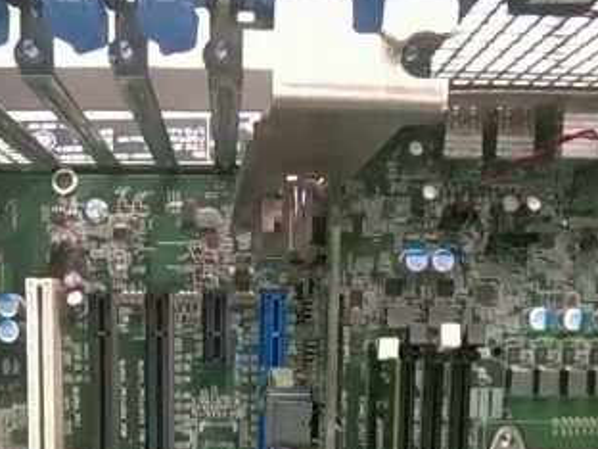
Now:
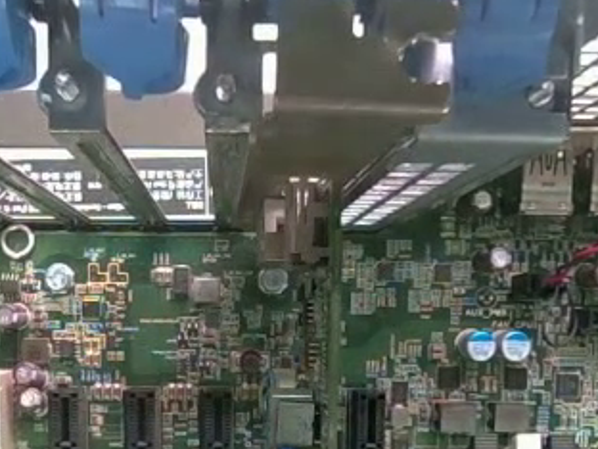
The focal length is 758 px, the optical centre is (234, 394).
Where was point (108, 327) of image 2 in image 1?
[133, 247]
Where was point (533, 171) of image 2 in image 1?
[453, 126]
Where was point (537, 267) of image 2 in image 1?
[460, 201]
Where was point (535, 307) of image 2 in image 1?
[460, 233]
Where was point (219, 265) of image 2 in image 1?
[218, 200]
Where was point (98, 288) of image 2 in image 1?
[125, 218]
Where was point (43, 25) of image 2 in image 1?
[112, 12]
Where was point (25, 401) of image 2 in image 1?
[71, 301]
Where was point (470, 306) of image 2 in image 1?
[410, 231]
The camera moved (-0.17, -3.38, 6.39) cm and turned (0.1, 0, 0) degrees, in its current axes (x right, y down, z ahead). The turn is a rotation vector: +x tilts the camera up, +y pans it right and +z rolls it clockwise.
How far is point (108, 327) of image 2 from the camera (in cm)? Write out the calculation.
In image 1: (133, 247)
Lens distortion: small
With the camera's turn undone = (133, 247) rotated by (-0.1, 0, 0) degrees = (133, 248)
Disparity in y = 248 - 327 = -79 px
Pixels from centre = 248 - 394 = -146 px
Depth = (focal length × move down - pixels from centre × move ahead) / disparity = (758 × (-3.38) - (-146) × 6.39) / (-79) = (-2562.04 - (-932.94)) / (-79) = -1629.1 / (-79) = 20.6 cm
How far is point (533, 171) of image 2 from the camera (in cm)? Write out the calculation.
In image 1: (453, 126)
Lens distortion: small
With the camera's turn undone = (453, 126) rotated by (-0.1, 0, 0) degrees = (453, 127)
Disparity in x = 453 - 533 = -80 px
Pixels from centre = 453 - 234 = 219 px
Depth = (focal length × move right - pixels from centre × move ahead) / disparity = (758 × (-0.17) - 219 × 6.39) / (-80) = (-128.86 - 1399.41) / (-80) = -1528.27 / (-80) = 19.1 cm
